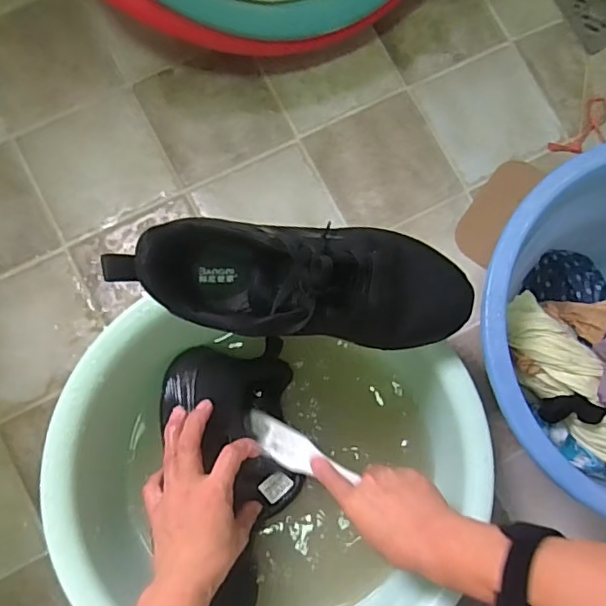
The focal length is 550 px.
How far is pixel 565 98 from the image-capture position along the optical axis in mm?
722

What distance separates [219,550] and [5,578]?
0.987 feet

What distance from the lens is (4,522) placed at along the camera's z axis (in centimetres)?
61.7

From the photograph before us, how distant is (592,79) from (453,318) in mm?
464

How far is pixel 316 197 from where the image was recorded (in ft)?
2.288

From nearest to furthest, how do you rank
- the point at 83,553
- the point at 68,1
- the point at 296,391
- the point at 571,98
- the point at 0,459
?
the point at 83,553 < the point at 296,391 < the point at 0,459 < the point at 571,98 < the point at 68,1

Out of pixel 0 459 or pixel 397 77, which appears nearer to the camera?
pixel 0 459

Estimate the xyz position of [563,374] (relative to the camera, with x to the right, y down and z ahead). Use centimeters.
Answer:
(25.9, 7.1, 51.2)

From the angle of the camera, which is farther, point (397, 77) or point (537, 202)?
point (397, 77)

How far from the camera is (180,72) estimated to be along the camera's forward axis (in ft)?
2.488

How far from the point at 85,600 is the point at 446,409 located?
1.183ft

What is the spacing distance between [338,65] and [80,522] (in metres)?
0.603

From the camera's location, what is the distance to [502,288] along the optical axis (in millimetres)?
477

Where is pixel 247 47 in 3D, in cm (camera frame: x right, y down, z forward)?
(-5.4, -27.5, 67.8)

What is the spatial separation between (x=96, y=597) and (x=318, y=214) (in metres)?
0.466

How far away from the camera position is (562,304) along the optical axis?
22.34 inches

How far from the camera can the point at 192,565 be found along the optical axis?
1.429 ft

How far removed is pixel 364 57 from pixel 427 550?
60.9 centimetres

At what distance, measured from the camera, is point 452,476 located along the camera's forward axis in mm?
489

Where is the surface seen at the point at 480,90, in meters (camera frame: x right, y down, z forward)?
(0.229, -0.262, 0.723)

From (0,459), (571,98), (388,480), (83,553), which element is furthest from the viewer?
(571,98)

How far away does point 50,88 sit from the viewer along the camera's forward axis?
0.767m
